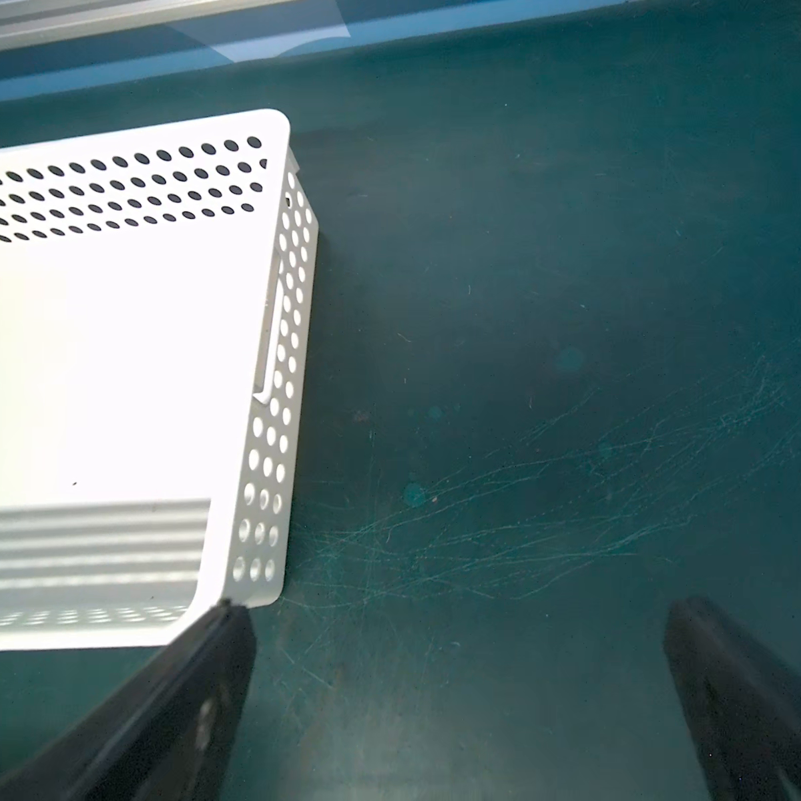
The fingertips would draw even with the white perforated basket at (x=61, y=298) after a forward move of 26 centimeters.
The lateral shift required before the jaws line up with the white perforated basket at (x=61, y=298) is 29 centimeters to the left.
